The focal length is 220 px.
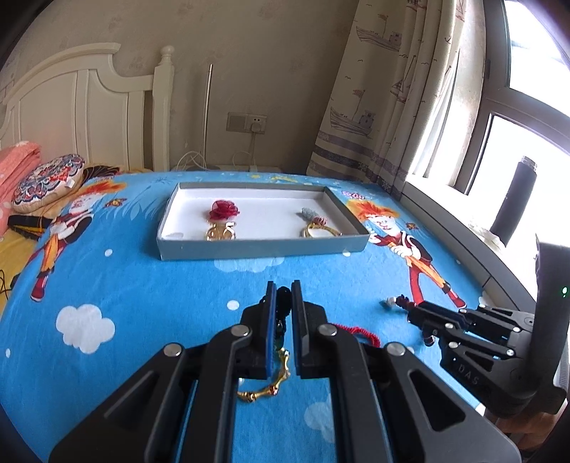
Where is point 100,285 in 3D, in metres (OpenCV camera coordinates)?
(-0.218, 0.060, 0.188)

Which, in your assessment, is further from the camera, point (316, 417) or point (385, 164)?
point (385, 164)

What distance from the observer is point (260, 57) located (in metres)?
0.718

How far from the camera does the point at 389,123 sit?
56.7 centimetres

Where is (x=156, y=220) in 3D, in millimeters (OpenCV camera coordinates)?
(-202, -21, 306)

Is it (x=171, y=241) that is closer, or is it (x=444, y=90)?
(x=171, y=241)

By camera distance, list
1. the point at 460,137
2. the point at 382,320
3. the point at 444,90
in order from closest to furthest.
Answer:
1. the point at 382,320
2. the point at 444,90
3. the point at 460,137

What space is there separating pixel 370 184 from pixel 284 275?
0.493 m

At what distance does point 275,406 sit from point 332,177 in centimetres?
74.2

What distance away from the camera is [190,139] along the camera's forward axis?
86.3cm

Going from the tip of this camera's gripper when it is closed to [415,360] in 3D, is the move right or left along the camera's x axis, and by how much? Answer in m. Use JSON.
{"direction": "right", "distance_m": 0.047}

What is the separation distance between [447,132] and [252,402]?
0.871 m

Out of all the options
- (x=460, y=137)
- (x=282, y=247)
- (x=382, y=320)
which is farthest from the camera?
(x=460, y=137)

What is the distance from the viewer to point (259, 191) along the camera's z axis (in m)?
0.407

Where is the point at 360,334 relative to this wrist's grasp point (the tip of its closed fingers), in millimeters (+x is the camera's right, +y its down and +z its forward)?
(82, 72, 78)

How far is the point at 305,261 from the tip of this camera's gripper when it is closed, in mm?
165

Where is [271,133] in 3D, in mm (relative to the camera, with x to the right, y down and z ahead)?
(-57, -471, 943)

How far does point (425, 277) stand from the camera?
0.992 feet

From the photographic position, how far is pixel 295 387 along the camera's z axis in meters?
0.155

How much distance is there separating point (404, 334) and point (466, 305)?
17.0cm

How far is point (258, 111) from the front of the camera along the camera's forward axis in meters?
0.870

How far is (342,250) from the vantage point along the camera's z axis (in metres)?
0.315

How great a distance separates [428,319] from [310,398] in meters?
0.128

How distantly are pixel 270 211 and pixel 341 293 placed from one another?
0.635 ft

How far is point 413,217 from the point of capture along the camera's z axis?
0.496 metres

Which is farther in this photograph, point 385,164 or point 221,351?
point 385,164

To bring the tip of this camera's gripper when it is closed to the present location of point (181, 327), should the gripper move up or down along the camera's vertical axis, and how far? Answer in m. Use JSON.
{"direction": "down", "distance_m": 0.055}
